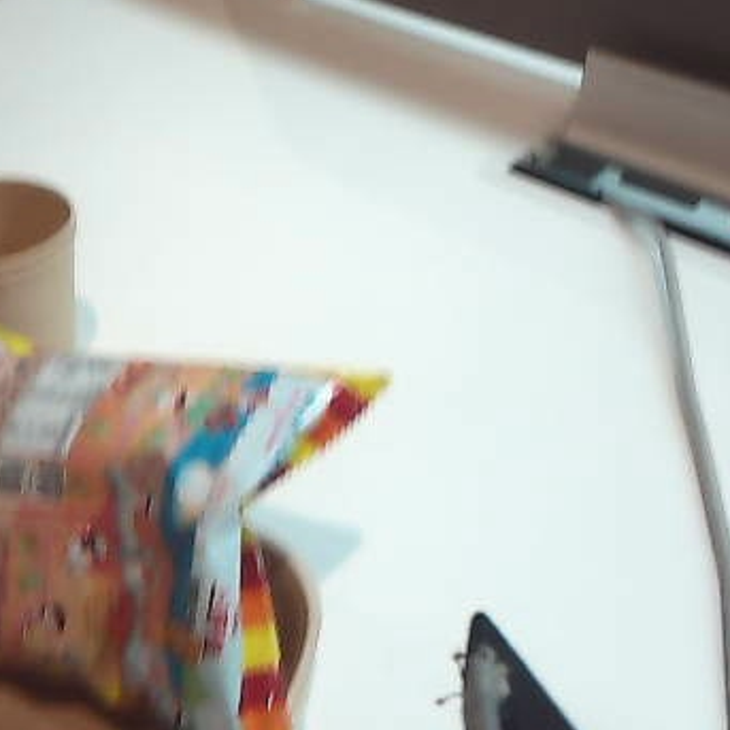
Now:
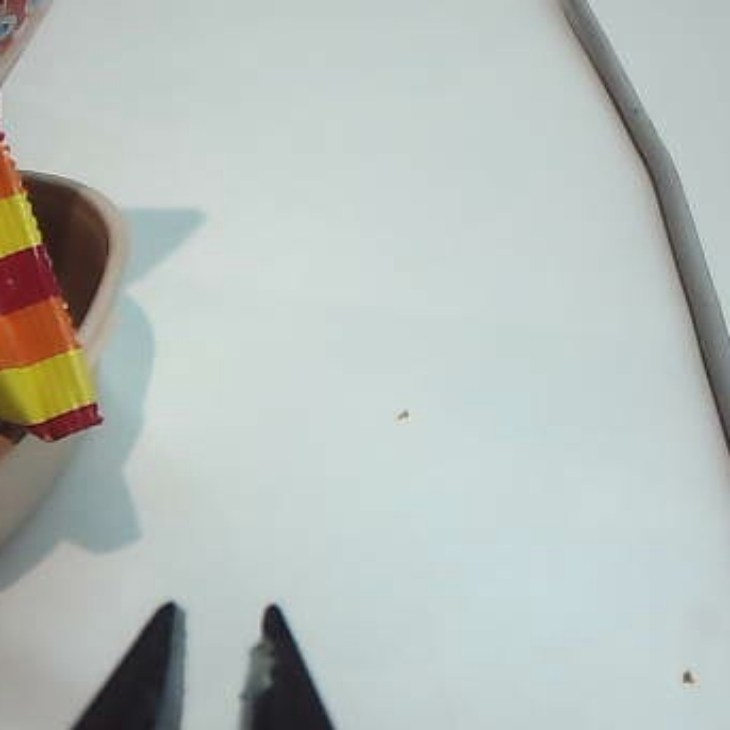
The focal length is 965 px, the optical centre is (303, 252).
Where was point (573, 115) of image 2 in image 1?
[665, 503]
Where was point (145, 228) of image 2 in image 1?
[318, 545]
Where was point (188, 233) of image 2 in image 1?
[349, 552]
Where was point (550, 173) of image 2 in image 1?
[638, 561]
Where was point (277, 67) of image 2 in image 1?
[432, 393]
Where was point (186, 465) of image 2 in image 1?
out of view
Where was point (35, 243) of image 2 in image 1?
[275, 665]
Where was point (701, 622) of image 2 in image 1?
out of view
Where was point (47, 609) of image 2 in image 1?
out of view
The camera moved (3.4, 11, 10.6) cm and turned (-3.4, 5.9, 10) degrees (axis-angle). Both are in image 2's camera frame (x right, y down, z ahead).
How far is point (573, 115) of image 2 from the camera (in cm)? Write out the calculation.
Same point in image 1: (665, 503)
Lens distortion: small
Corrected for the turn = (665, 503) rotated by (3.4, -5.9, -10) degrees = (584, 381)
Shift in y = 381 − 115 = 266 px
Pixels from centre = 381 − 252 = 129 px
Depth = (focal length × move down − pixels from centre × move ahead) / shift = (965 × 11 − 129 × 10.6) / 266 = (10615 − 1367.4) / 266 = 9247.6 / 266 = 34.8 cm
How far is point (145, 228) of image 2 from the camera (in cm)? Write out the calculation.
Same point in image 1: (318, 545)
Lens distortion: small
Corrected for the turn = (318, 545) rotated by (3.4, -5.9, -10) degrees = (265, 486)
Shift in y = 486 − 228 = 258 px
Pixels from centre = 486 − 252 = 234 px
Depth = (focal length × move down − pixels from centre × move ahead) / shift = (965 × 11 − 234 × 10.6) / 258 = (10615 − 2480.4) / 258 = 8134.6 / 258 = 31.5 cm
